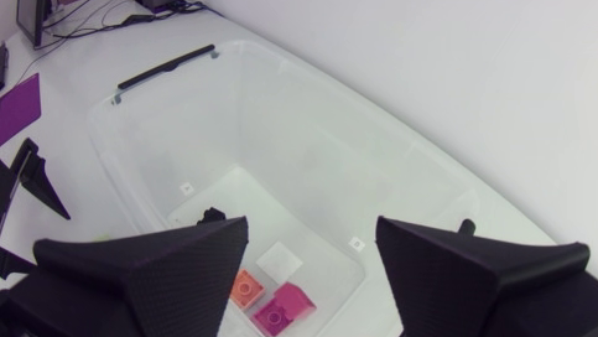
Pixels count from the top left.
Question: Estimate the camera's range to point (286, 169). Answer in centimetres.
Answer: 33 centimetres

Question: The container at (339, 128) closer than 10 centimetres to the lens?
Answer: no

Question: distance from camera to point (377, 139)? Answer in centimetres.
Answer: 22 centimetres

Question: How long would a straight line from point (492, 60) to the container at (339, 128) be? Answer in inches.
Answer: 12 inches

